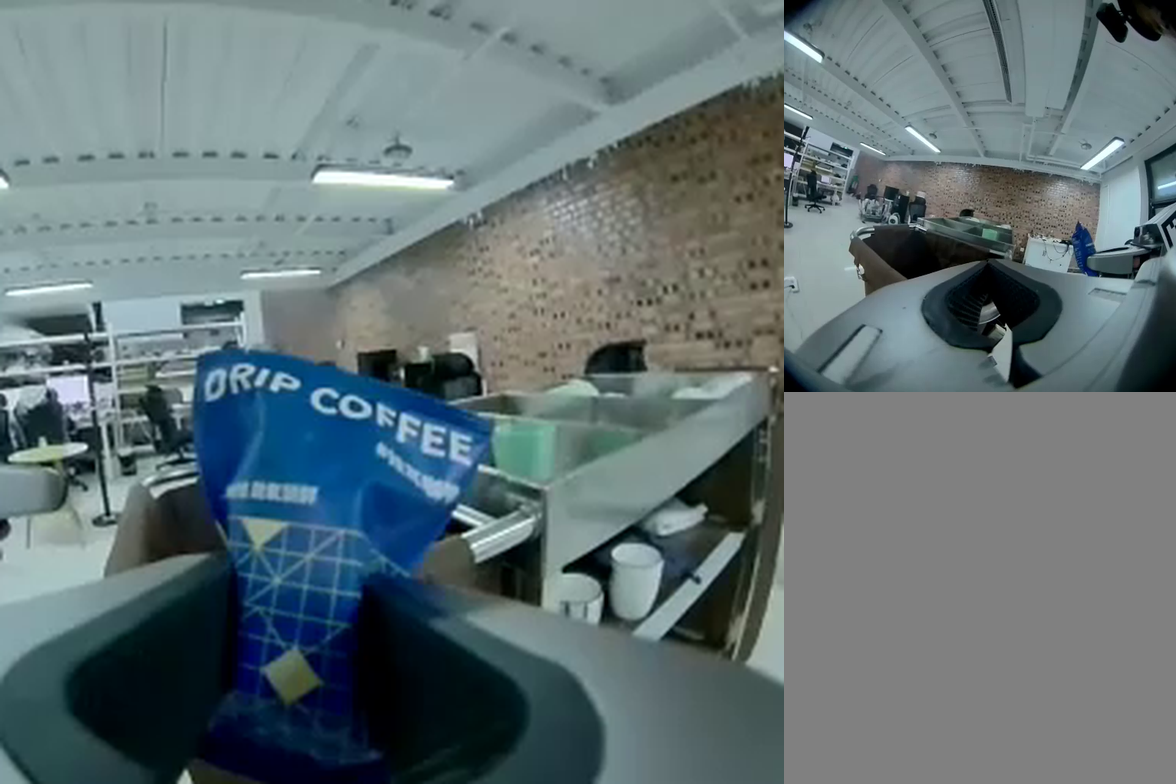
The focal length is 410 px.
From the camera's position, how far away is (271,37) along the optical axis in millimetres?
1550

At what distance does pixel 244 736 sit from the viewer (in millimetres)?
83

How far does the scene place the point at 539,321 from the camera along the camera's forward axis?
10.601ft

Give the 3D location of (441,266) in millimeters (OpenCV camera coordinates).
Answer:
(527, -1267, 4107)

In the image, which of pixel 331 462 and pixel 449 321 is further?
pixel 449 321

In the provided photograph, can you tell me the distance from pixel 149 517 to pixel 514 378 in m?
3.401

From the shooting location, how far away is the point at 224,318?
15.384ft

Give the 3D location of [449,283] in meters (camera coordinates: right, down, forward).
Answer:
(0.592, -1.076, 4.045)

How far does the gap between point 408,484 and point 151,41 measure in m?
2.382

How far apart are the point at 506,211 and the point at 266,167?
6.597ft

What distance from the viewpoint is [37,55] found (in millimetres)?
1102

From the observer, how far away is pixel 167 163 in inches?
95.21

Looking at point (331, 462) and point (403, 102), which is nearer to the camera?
point (331, 462)

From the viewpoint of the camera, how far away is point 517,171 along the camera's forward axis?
10.091ft

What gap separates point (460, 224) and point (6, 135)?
12.351 ft

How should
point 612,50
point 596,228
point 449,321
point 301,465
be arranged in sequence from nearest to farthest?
point 301,465, point 612,50, point 596,228, point 449,321

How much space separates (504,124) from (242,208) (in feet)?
8.472

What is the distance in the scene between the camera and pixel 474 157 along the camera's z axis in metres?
3.295

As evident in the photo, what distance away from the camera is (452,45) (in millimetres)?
1673

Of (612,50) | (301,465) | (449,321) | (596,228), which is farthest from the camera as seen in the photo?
(449,321)

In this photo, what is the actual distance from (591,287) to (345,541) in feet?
10.330

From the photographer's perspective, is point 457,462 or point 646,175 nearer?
point 457,462

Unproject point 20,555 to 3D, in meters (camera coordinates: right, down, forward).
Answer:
(-2.433, 1.205, 1.978)
